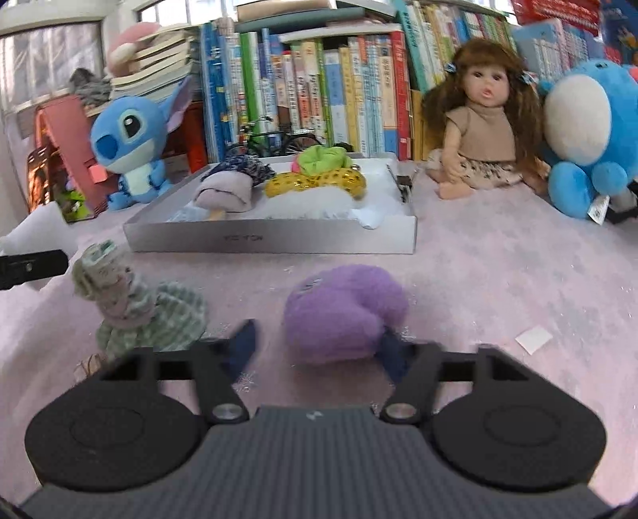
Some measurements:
Query: Please report the distance between the lens and the spot at (527,191). Reply in plain English.
Result: Roughly 34.4 centimetres.
Query: Could you tell me how far apart the spot at (289,39) and the spot at (315,161) really are? Reply in plain English.
Result: 25.0 centimetres or so.
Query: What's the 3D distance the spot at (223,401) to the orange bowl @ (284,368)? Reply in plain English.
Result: There isn't an orange bowl in this view.
Query: Estimate how far the purple plush @ (345,311) lies from the spot at (169,365) in the physical scene. Reply in plain English.
Result: Estimated: 7.7 centimetres.
